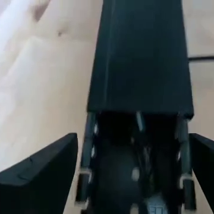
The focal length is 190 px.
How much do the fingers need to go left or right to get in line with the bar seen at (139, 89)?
Right 0.1cm
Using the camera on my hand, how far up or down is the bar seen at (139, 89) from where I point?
Up 3.2cm
